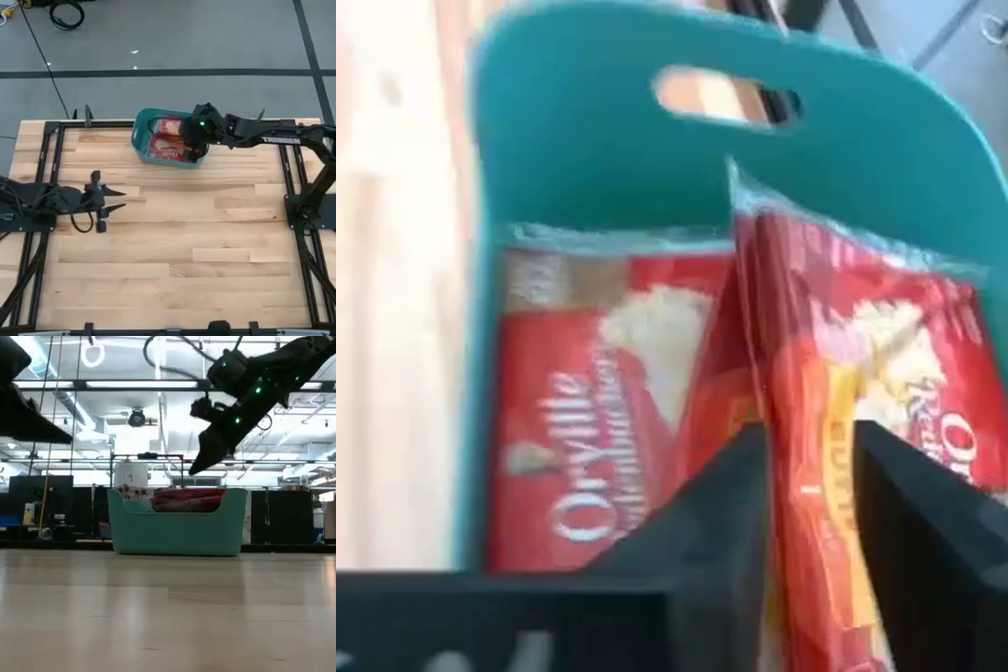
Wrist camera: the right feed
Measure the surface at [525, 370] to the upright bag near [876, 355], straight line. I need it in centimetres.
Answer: Somewhere around 10.9 cm.
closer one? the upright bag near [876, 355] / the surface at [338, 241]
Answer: That would be the upright bag near [876, 355].
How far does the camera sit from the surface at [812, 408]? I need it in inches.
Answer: Roughly 5.9 in from the viewpoint.
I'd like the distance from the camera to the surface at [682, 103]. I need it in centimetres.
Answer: Somewhere near 35.6 cm.
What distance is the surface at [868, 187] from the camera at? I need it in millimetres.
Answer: 251 mm, roughly.
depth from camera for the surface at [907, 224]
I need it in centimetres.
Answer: The depth is 24.5 cm.
